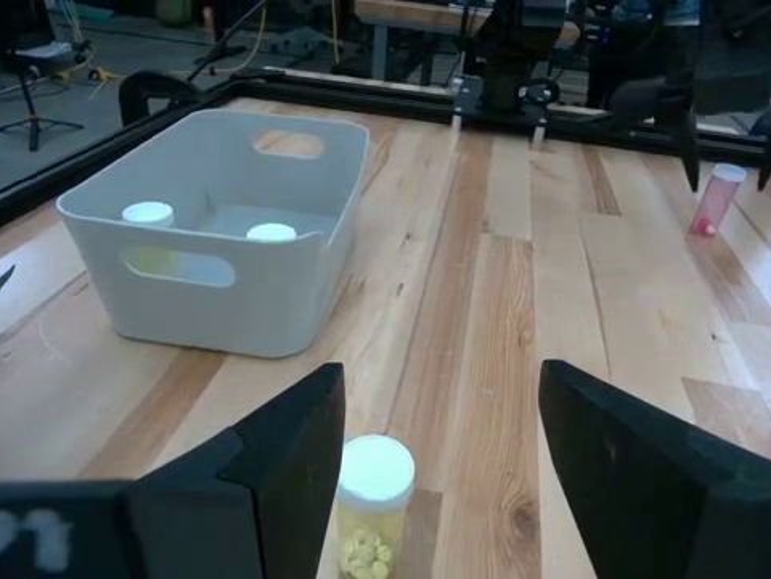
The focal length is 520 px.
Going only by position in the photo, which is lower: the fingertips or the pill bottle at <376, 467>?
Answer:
the pill bottle at <376, 467>
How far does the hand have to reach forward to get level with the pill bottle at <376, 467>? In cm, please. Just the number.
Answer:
5.5
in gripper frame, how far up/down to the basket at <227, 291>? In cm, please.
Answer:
3.6 down
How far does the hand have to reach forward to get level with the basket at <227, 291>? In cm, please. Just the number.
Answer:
16.0
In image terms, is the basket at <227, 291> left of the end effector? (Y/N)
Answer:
Y
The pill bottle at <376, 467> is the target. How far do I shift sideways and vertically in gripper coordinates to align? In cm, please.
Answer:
1.9 left, then 6.4 down
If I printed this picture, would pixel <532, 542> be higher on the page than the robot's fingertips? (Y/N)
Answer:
N
